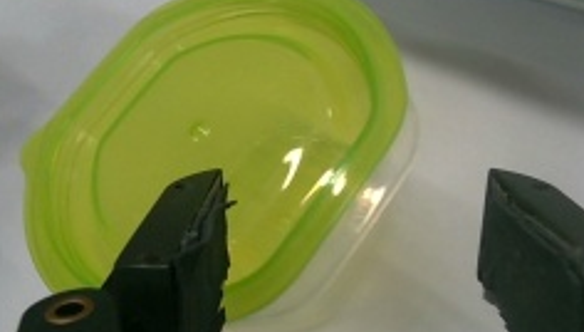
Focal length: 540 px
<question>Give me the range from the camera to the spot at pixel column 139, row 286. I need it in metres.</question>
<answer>0.07 m.</answer>
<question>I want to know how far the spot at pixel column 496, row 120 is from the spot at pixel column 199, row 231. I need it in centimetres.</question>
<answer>Just about 13 cm.</answer>
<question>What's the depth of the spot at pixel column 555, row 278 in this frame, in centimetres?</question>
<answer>7 cm from the camera.</answer>
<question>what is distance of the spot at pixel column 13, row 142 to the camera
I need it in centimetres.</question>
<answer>Approximately 28 cm.</answer>
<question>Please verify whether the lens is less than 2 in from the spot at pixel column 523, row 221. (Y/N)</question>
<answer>N</answer>
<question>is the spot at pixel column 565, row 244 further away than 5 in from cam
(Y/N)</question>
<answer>N</answer>
